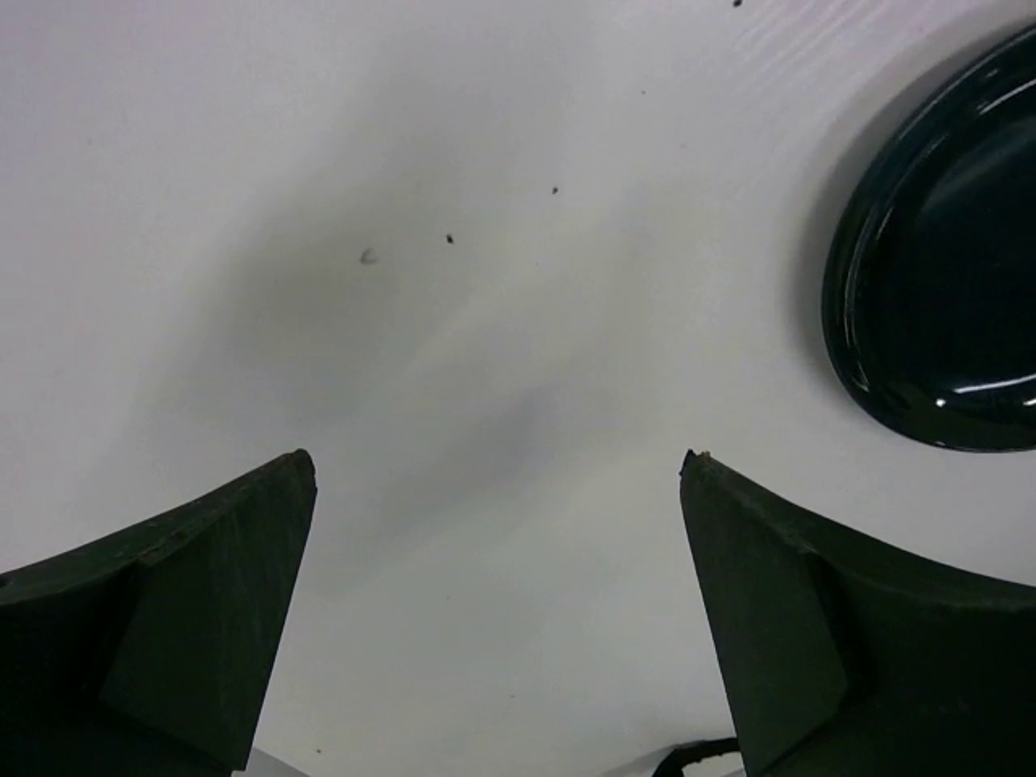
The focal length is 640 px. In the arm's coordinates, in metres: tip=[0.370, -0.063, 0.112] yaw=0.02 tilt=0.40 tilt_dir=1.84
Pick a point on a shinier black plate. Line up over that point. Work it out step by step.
Shinier black plate: pixel (929, 282)
Going straight down, the gripper lands at: (532, 312)
Offset right in the image ~ 0.137 m
Offset up in the image ~ 0.017 m
Image right, in the arm's axes = (cos(yaw), sin(yaw)) = (cos(0.02), sin(0.02)) = (1.000, 0.020)
Image up, in the arm's axes = (-sin(yaw), cos(yaw)) = (-0.020, 1.000)
Move = offset right * image right + offset up * image up = 0.137 * (1.000, 0.020) + 0.017 * (-0.020, 1.000) = (0.137, 0.020) m
Target = tip + move = (0.370, -0.063) + (0.137, 0.020) = (0.507, -0.043) m
Distance to move = sqrt(0.137**2 + 0.020**2) = 0.138 m
Lined up before the move (within 0.02 m)? 0.138 >= 0.02, so no
